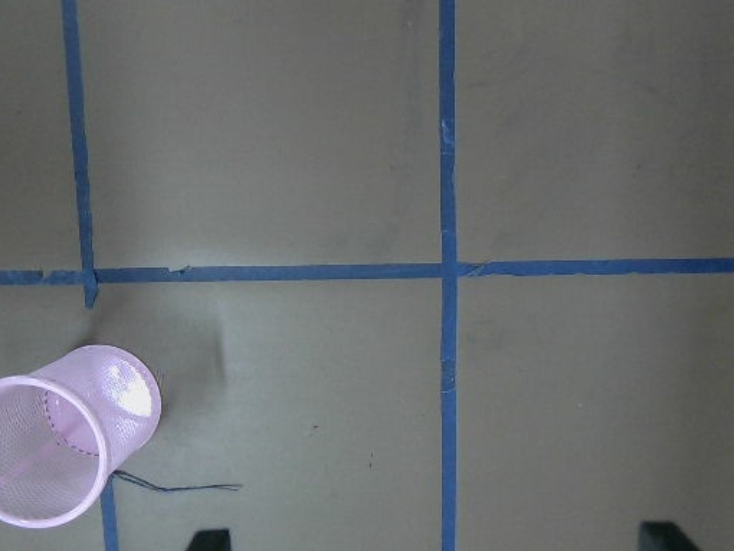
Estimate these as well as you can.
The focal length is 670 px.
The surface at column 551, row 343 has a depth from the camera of 45.4 cm.
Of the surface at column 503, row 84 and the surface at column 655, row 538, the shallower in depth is the surface at column 655, row 538.
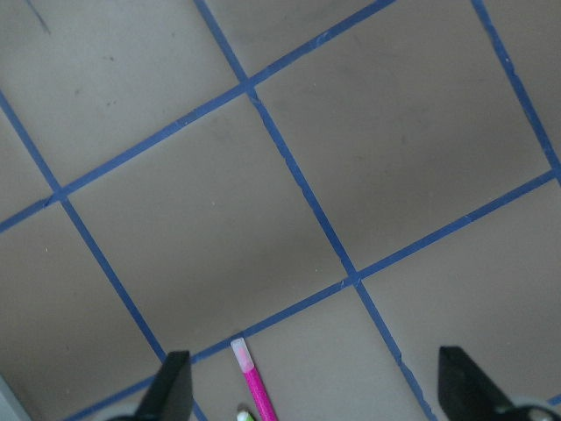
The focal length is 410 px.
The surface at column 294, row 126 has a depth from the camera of 42.8 cm.
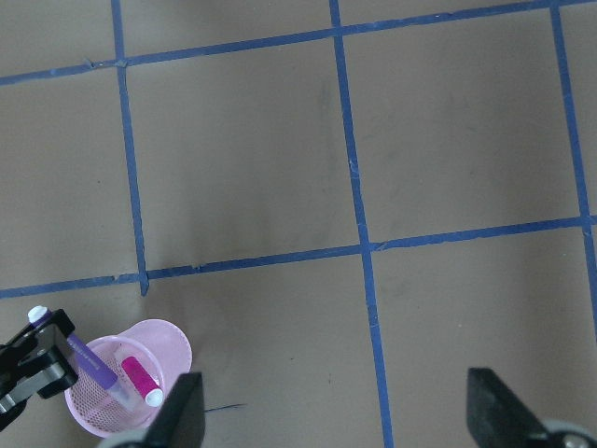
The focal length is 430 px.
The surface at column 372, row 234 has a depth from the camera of 47.2 cm.
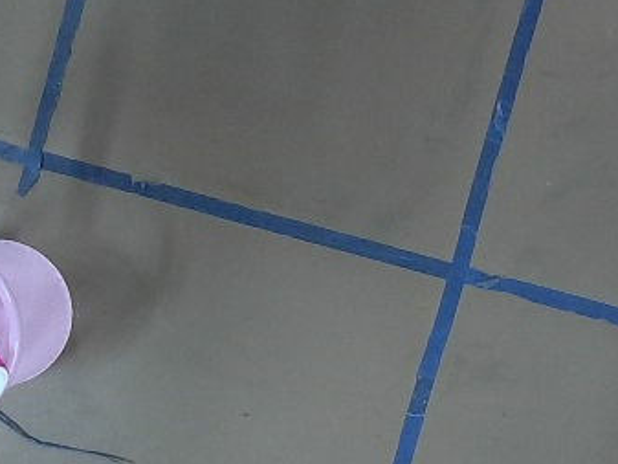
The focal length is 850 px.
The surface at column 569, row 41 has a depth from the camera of 47.7 cm.
